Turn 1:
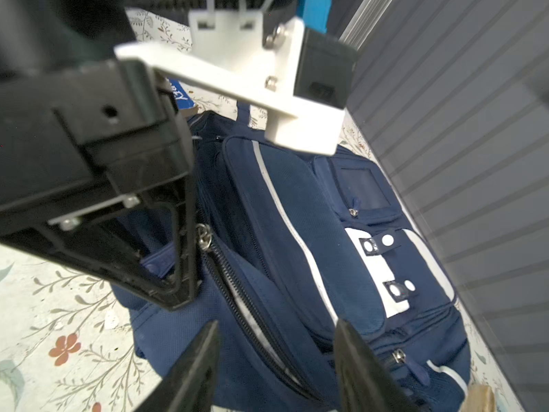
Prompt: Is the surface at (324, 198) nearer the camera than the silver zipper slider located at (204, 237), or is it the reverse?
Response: The silver zipper slider located at (204, 237).

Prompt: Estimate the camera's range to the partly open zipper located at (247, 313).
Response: Around 13.1 cm.

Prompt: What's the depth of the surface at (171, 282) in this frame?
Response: Around 12.4 cm.

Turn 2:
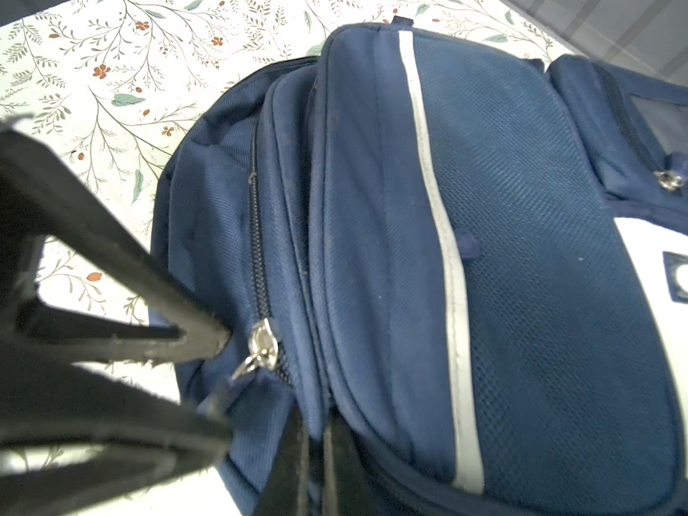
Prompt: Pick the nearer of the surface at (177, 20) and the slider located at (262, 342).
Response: The slider located at (262, 342).

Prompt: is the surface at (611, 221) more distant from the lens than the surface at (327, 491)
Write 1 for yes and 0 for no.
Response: 1

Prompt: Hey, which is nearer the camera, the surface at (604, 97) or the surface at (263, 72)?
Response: The surface at (263, 72).

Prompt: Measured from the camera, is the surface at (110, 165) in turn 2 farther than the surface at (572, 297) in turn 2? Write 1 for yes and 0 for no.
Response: 1

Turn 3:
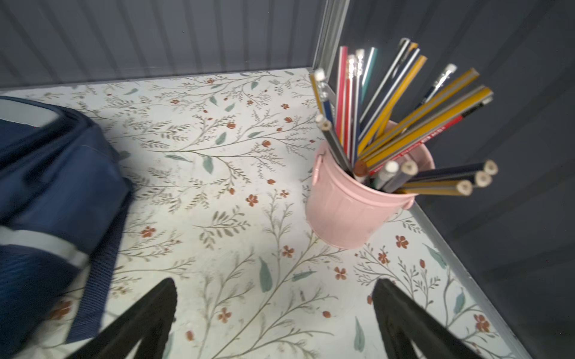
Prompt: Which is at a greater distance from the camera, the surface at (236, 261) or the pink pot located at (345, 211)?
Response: The surface at (236, 261).

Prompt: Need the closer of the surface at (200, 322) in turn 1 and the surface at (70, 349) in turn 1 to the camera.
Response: The surface at (200, 322) in turn 1.

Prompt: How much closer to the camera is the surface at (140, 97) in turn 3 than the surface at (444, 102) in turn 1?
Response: 11.1 cm.

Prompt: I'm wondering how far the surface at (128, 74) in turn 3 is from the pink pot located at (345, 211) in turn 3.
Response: Around 52.7 cm.

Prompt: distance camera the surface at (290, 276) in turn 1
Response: Around 18.4 cm.

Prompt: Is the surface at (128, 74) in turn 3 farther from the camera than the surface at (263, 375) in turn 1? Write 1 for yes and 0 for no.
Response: 1

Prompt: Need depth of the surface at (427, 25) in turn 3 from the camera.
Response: Around 27.8 cm.

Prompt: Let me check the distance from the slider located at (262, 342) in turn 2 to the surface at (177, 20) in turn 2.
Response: Around 40.1 cm.

